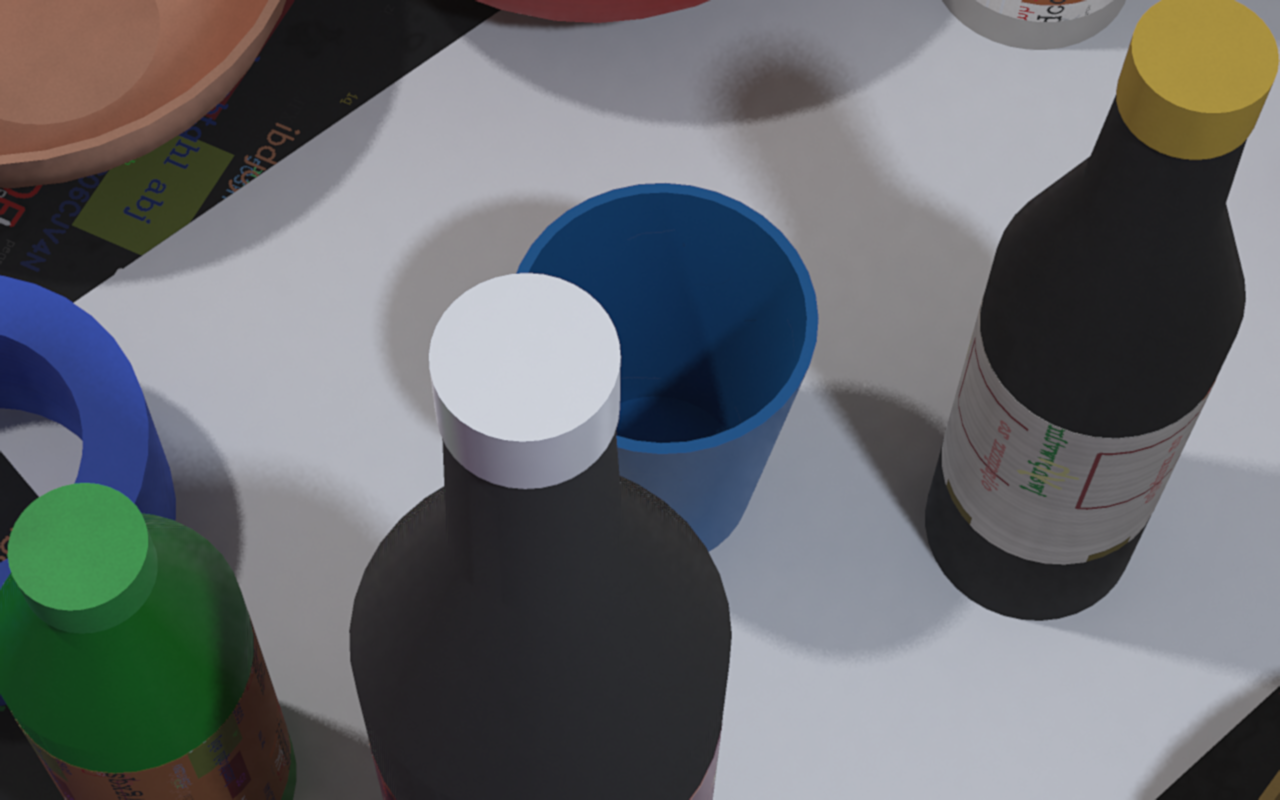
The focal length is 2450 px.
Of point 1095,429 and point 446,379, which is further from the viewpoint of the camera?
point 1095,429

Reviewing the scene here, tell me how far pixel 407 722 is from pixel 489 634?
3.7 centimetres

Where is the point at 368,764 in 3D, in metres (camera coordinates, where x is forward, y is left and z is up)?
(0.667, 0.074, -0.099)

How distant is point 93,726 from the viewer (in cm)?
55.0

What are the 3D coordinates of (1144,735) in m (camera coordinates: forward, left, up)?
(0.674, -0.139, -0.092)

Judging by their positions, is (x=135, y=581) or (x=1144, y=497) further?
(x=1144, y=497)

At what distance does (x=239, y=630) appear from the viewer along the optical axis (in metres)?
0.57

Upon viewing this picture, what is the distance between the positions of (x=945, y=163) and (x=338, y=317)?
0.634ft

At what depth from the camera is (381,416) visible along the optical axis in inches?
28.17

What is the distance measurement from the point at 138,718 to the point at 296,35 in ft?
0.97

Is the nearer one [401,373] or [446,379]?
[446,379]

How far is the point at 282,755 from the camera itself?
637 millimetres

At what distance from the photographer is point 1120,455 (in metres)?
0.59

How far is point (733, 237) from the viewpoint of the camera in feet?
2.12

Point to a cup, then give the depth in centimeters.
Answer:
(691, 336), 68.8 centimeters

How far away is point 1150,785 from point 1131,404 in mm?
144

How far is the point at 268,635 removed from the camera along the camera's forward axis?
26.91 inches

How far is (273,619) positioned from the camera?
686 millimetres
